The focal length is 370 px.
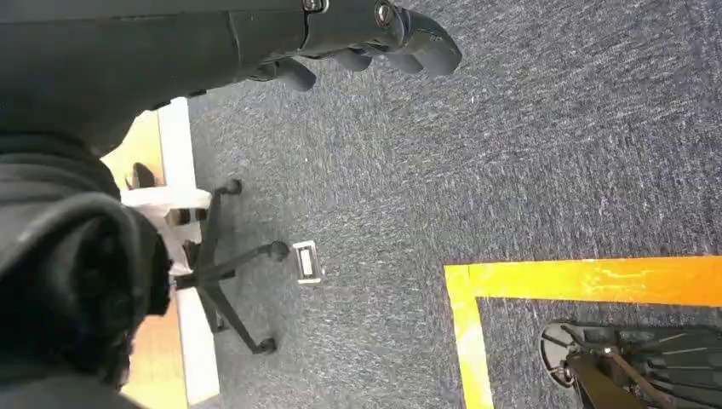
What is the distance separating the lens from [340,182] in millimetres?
570

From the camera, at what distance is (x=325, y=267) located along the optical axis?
0.594 m

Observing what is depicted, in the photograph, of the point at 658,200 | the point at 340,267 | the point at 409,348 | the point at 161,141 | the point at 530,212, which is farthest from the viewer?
the point at 161,141

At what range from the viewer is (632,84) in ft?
1.074

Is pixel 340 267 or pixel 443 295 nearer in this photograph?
pixel 443 295

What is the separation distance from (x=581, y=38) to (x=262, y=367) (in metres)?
0.711

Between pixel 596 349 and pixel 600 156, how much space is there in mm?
176

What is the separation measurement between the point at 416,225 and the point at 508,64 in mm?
214

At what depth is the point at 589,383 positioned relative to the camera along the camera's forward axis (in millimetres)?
274

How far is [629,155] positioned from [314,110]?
1.444ft

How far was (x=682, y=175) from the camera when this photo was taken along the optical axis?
0.304m

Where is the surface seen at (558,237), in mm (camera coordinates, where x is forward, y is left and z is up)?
(365, -196, -31)

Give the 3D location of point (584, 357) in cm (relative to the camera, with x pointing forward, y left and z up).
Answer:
(32.3, -19.7, -13.3)

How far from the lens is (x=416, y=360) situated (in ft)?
1.553

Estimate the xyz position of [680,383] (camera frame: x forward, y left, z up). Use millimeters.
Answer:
(296, -258, -142)

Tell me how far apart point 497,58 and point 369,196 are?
23.8 cm

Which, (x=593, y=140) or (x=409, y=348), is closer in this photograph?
(x=593, y=140)

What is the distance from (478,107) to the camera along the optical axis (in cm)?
42.3

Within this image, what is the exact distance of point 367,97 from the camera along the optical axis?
53.6 centimetres

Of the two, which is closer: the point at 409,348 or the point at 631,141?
the point at 631,141

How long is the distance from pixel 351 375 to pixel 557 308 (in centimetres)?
31.9

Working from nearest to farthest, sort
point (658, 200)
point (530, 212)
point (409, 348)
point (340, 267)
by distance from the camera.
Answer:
1. point (658, 200)
2. point (530, 212)
3. point (409, 348)
4. point (340, 267)

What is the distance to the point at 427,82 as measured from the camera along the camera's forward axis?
0.467 m
